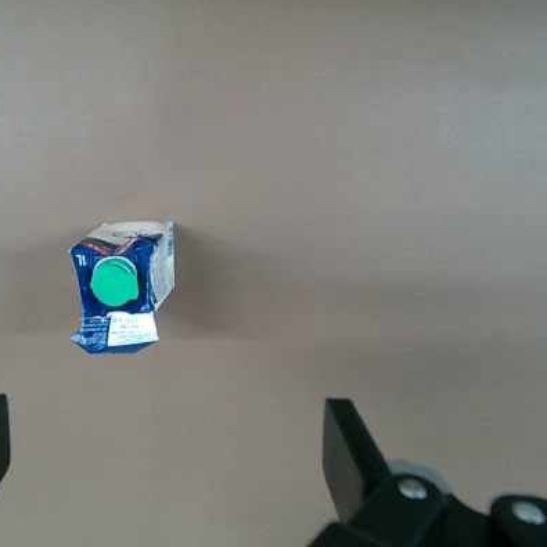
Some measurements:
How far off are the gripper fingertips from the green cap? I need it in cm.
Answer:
21.1
